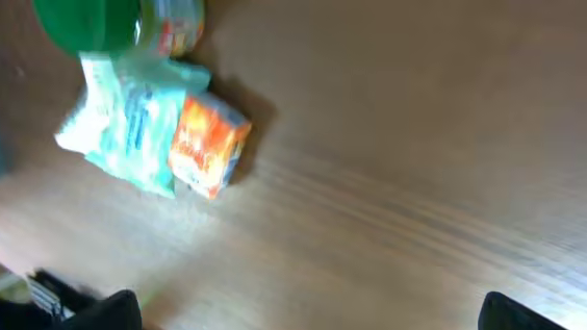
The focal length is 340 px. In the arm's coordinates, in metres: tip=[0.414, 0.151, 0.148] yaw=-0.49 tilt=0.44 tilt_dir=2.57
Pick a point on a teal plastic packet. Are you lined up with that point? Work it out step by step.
Teal plastic packet: pixel (120, 125)
Where the gripper would land: (407, 159)
Error right in the picture ≈ -0.219 m
Error up in the picture ≈ 0.010 m
Picture right, in the arm's axes = (cos(yaw), sin(yaw)) = (cos(-0.49), sin(-0.49)) = (0.882, -0.471)
Picture up, in the arm's axes = (-sin(yaw), cos(yaw)) = (0.471, 0.882)
Move = error right * picture right + error up * picture up = -0.219 * (0.882, -0.471) + 0.010 * (0.471, 0.882) = (-0.188, 0.112) m
New position = tip + move = (0.414, 0.151) + (-0.188, 0.112) = (0.226, 0.263) m
Distance to move = sqrt((-0.188)^2 + 0.112^2) = 0.219 m
Lined up (within 0.02 m)? 0.219 >= 0.02, so no
